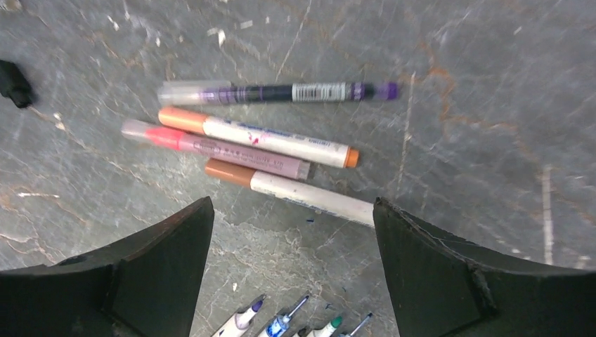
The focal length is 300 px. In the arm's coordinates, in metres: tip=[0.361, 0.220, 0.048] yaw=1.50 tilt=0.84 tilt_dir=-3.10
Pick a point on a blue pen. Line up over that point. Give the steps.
Blue pen: at (282, 319)
Going straight down, the gripper lands at: (299, 195)
Offset right in the image ≈ -0.012 m
Offset up in the image ≈ -0.078 m
Image right, in the arm's axes = (cos(yaw), sin(yaw)) = (cos(1.50), sin(1.50)) = (0.071, 0.997)
Image up, in the arm's axes = (-sin(yaw), cos(yaw)) = (-0.997, 0.071)
Move = offset right × image right + offset up × image up = -0.012 × (0.071, 0.997) + (-0.078) × (-0.997, 0.071) = (0.077, -0.018) m
Goal = tip + move = (0.361, 0.220) + (0.077, -0.018) = (0.438, 0.202) m
Length of the move = √(0.077² + (-0.018)²) = 0.079 m
Already lined up (within 0.02 m)? 0.079 ≥ 0.02, so no
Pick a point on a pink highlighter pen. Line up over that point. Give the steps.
Pink highlighter pen: at (286, 166)
Going straight down, the gripper lands at: (299, 195)
Offset right in the image ≈ -0.008 m
Offset up in the image ≈ 0.017 m
Image right, in the arm's axes = (cos(yaw), sin(yaw)) = (cos(1.50), sin(1.50)) = (0.071, 0.997)
Image up, in the arm's axes = (-sin(yaw), cos(yaw)) = (-0.997, 0.071)
Move = offset right × image right + offset up × image up = -0.008 × (0.071, 0.997) + 0.017 × (-0.997, 0.071) = (-0.018, -0.007) m
Goal = tip + move = (0.361, 0.220) + (-0.018, -0.007) = (0.343, 0.213) m
Length of the move = √((-0.018)² + (-0.007)²) = 0.019 m
Already lined up (within 0.02 m)? 0.019 < 0.02, so yes
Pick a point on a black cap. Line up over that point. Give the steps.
Black cap: at (15, 87)
Going straight down, the gripper lands at: (299, 195)
Offset right in the image ≈ -0.189 m
Offset up in the image ≈ 0.069 m
Image right, in the arm's axes = (cos(yaw), sin(yaw)) = (cos(1.50), sin(1.50)) = (0.071, 0.997)
Image up, in the arm's axes = (-sin(yaw), cos(yaw)) = (-0.997, 0.071)
Move = offset right × image right + offset up × image up = -0.189 × (0.071, 0.997) + 0.069 × (-0.997, 0.071) = (-0.082, -0.184) m
Goal = tip + move = (0.361, 0.220) + (-0.082, -0.184) = (0.279, 0.036) m
Length of the move = √((-0.082)² + (-0.184)²) = 0.201 m
Already lined up (within 0.02 m)? 0.201 ≥ 0.02, so no
